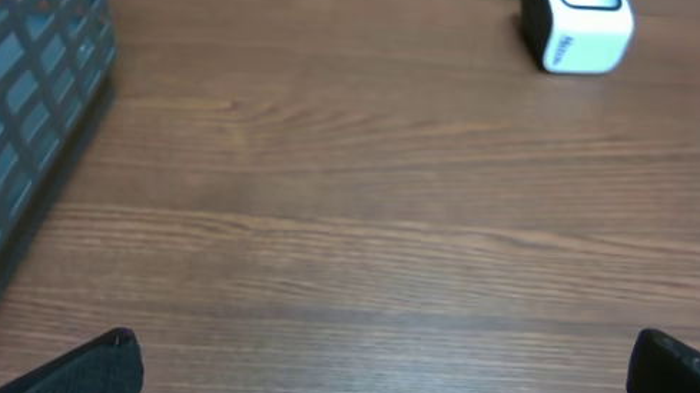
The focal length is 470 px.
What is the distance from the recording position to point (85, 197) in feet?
1.118

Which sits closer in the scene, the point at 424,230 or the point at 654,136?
the point at 424,230

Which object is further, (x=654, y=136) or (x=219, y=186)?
(x=654, y=136)

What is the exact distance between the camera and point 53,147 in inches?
12.13

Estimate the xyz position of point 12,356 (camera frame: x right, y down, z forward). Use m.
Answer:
(-0.188, 0.089, 0.269)

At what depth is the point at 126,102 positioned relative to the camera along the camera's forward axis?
407mm

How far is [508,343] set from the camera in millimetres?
292

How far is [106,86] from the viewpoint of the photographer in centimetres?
38.1

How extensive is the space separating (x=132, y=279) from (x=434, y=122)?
273 mm

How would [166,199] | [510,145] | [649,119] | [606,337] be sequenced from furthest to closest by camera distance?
[649,119], [510,145], [166,199], [606,337]

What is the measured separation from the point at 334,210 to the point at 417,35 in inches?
10.41

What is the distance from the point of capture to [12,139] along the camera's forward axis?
0.262 meters

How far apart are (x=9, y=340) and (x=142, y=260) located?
80 mm

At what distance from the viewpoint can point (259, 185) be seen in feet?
1.181

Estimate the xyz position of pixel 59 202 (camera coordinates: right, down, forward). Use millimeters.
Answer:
(-203, 4, 336)

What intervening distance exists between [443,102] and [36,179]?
32.7cm

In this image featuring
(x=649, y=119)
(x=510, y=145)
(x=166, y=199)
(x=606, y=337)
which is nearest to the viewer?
(x=606, y=337)

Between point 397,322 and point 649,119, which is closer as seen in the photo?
point 397,322

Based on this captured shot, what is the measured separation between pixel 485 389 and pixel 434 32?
15.30 inches

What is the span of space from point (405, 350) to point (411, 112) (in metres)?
0.225

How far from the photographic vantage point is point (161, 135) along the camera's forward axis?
1.265 ft

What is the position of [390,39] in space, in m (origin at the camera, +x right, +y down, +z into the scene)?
(0.044, -0.171, 0.502)

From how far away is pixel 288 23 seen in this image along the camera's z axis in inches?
19.84
